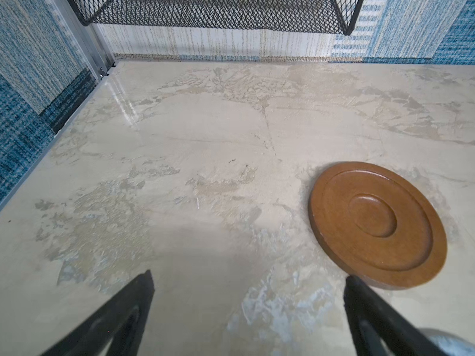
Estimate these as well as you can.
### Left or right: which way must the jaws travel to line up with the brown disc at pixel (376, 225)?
Right!

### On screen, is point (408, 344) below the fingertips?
Yes.

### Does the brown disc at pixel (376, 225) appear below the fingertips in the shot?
No.

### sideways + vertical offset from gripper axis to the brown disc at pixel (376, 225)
Shift 11.3 cm to the right and 2.8 cm down.

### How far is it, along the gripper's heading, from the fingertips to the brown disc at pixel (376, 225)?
Close to 7.2 cm.

